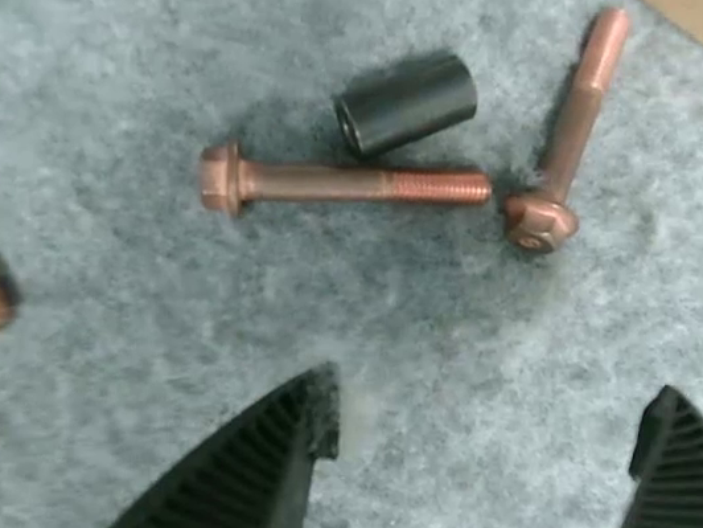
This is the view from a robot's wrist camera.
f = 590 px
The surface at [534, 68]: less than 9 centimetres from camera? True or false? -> false
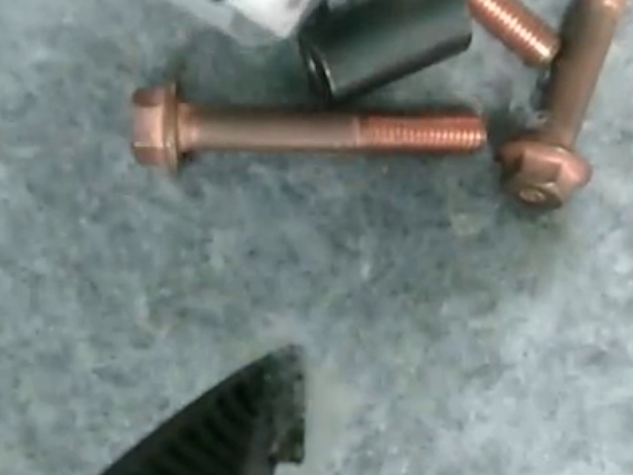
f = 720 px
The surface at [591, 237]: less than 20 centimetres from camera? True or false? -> true
